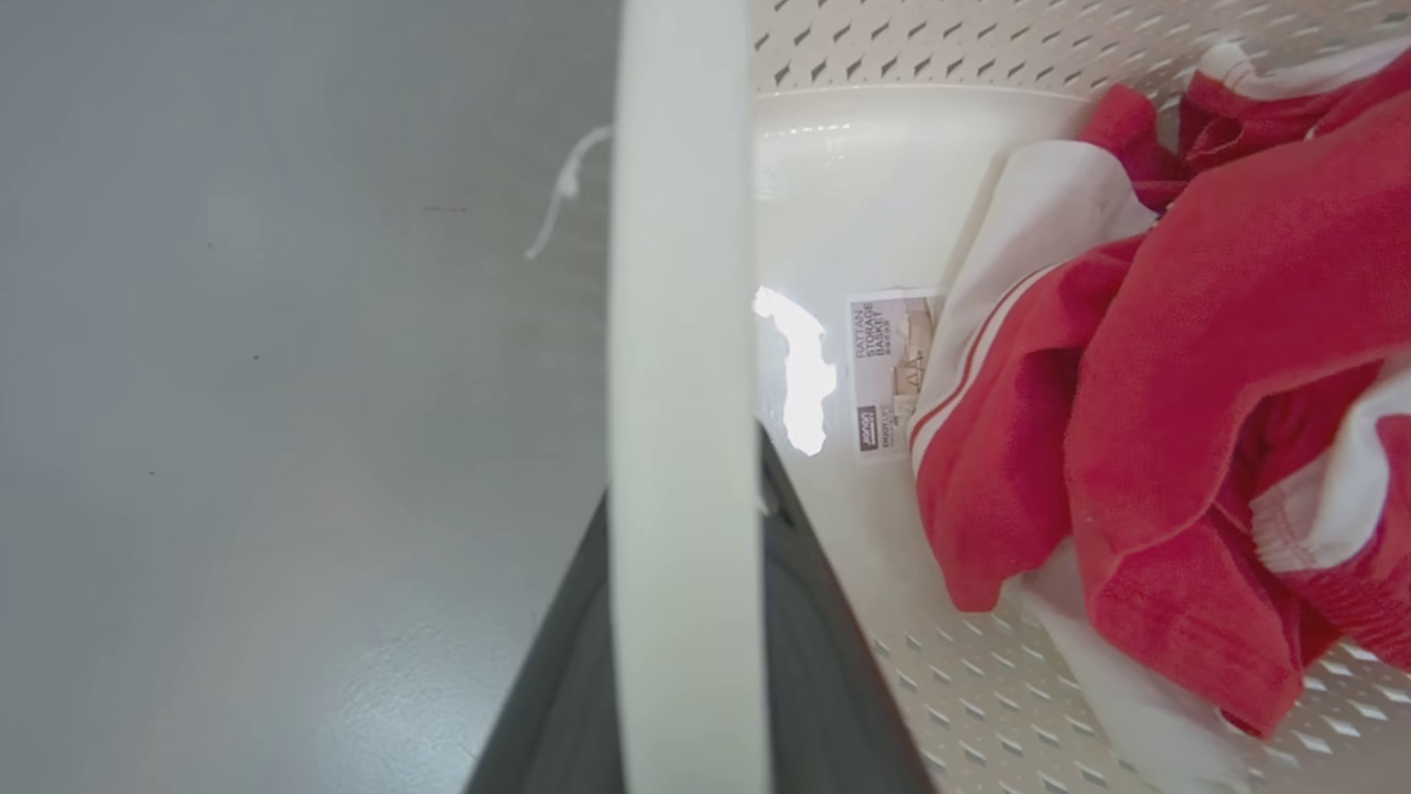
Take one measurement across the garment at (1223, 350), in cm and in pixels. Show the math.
True size ≈ 17.2 cm
Edge pixels: (1223, 52), (1223, 708)
Size in the image = 708 − 52 = 656 px
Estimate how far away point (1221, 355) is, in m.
0.133
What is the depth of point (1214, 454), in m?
0.134
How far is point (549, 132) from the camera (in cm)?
19.4
